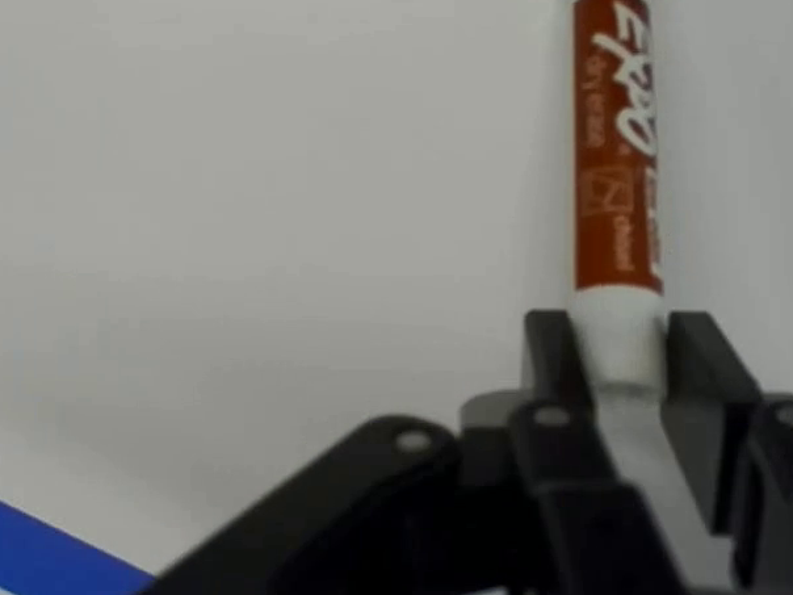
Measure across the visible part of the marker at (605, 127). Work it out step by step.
Physical size: about 1.6 cm
Endpoints: (574, 128), (655, 127)
Size in pixels = sqrt((655 - 574)^2 + (128 - 127)^2) = 81 px
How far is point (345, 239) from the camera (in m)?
0.238
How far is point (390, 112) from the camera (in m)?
0.232
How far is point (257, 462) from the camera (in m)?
0.252
